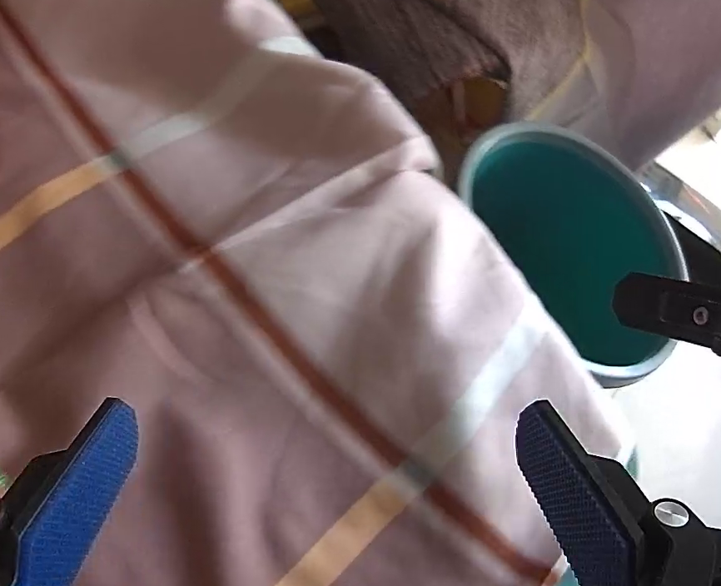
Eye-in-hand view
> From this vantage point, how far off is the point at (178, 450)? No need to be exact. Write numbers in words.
Eighteen centimetres.
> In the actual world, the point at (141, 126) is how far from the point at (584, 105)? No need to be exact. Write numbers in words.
Fifty-one centimetres.
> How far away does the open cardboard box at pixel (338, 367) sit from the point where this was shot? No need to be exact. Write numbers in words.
Open cardboard box not found.
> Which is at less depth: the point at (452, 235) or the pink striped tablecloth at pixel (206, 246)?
The pink striped tablecloth at pixel (206, 246).
